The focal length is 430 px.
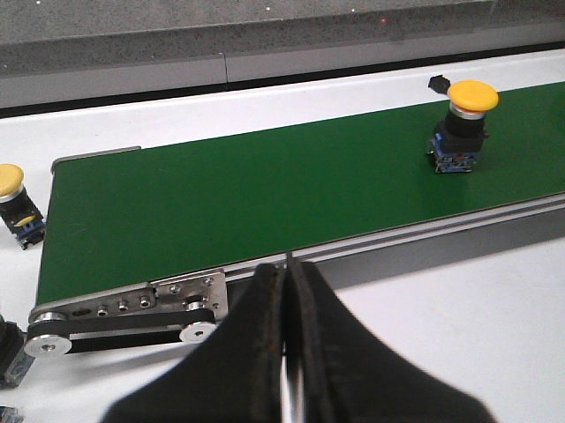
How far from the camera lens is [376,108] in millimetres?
568

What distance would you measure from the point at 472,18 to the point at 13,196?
59.0cm

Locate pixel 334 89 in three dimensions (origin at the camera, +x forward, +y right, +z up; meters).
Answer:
(0.598, 0.070, 0.142)

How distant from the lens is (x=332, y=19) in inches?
21.58

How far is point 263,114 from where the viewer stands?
557 mm

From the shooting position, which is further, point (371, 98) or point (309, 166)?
point (371, 98)

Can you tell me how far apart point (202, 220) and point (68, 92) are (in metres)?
0.32

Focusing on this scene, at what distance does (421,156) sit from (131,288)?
27.0cm

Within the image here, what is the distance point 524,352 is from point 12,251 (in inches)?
17.84

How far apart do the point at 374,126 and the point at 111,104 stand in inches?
13.69

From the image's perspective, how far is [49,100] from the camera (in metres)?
0.55

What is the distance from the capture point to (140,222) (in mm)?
344

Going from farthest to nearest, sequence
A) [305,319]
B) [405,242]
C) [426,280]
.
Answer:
[426,280] > [405,242] > [305,319]

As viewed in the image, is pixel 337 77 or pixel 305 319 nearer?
pixel 305 319

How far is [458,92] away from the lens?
33.6cm

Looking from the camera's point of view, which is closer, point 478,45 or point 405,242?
point 405,242

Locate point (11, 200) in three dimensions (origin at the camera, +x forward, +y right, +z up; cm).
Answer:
(37.4, -23.3, -0.7)

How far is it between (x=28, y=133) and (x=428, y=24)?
1.732 ft

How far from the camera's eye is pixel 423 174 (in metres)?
0.38

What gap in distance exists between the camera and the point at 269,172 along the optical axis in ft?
1.26

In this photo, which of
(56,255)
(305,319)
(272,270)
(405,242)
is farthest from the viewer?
(405,242)

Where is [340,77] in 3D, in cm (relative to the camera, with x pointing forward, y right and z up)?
(61.7, 8.1, 16.2)

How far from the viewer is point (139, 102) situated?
1.870 ft
